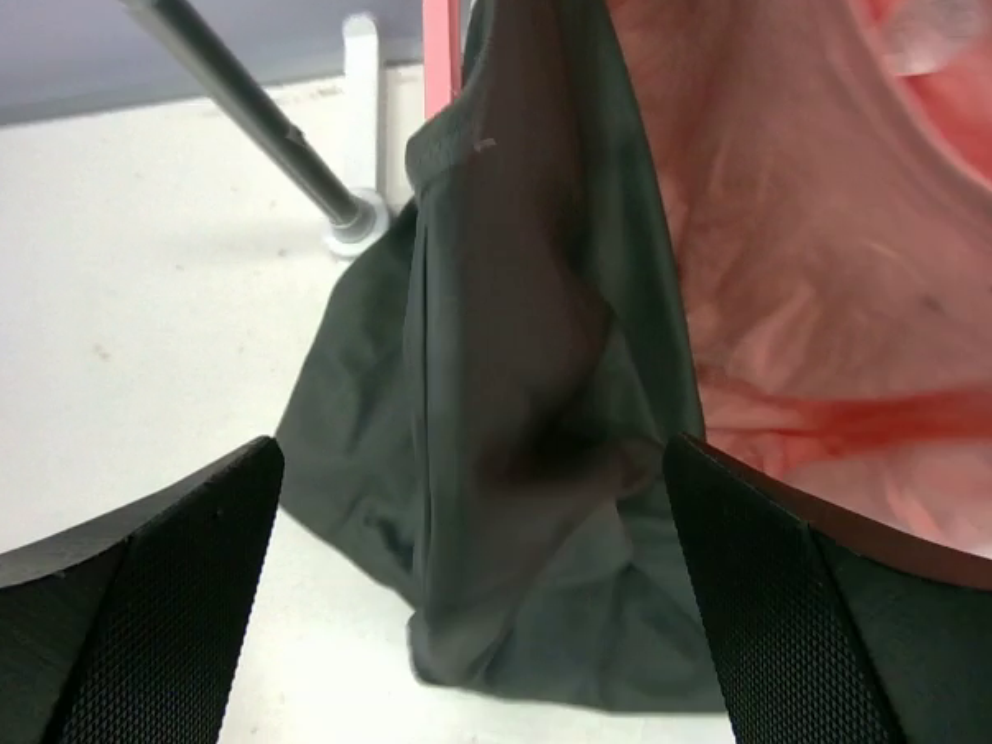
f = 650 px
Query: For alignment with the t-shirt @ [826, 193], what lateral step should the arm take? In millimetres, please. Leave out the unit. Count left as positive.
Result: -143
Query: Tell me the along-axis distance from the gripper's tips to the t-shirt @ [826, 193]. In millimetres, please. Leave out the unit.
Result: 139
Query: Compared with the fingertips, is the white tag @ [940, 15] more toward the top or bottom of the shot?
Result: top
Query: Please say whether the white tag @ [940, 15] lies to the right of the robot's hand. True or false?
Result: true
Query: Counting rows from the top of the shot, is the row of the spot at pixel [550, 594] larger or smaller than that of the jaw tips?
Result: larger
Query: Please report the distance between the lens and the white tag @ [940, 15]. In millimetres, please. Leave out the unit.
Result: 199
